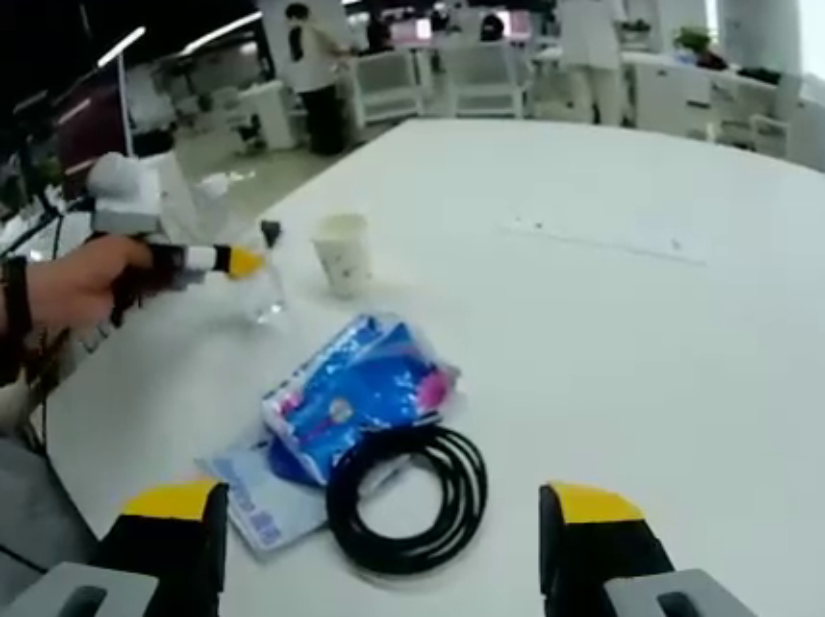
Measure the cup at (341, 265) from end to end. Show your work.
Actual size ~ 9.9 cm
Opposite edges: (338, 214), (344, 296)
Size in the image = sqrt((344 - 338)**2 + (296 - 214)**2) = 82 px
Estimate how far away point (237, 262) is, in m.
0.402
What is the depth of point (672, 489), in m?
0.212
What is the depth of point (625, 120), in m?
2.417
